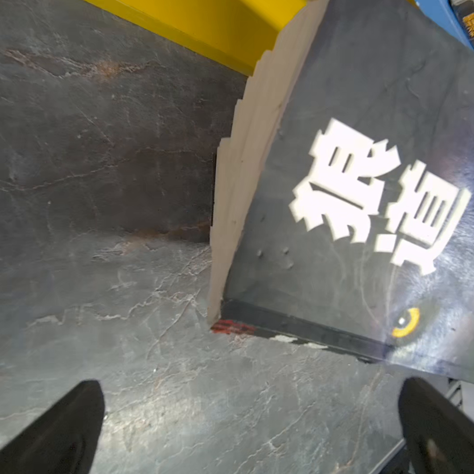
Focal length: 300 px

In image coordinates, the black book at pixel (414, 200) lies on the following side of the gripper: right.
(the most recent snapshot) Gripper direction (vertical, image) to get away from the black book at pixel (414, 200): down.
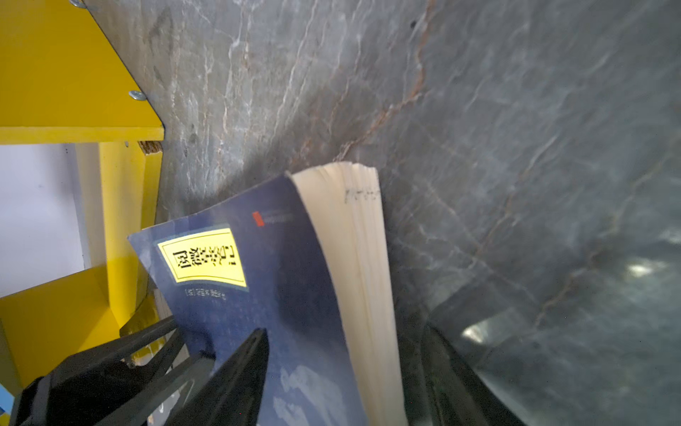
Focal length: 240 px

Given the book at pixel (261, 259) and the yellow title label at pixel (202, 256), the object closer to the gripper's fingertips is the book.
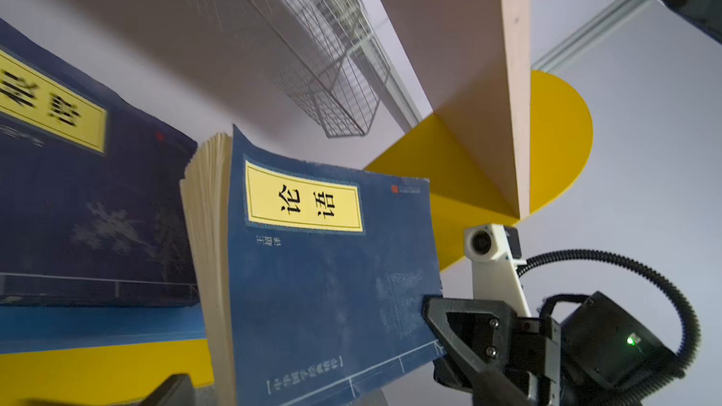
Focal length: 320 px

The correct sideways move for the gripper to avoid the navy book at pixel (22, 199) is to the right.
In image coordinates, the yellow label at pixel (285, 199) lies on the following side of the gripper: left.
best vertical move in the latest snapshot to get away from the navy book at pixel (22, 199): down
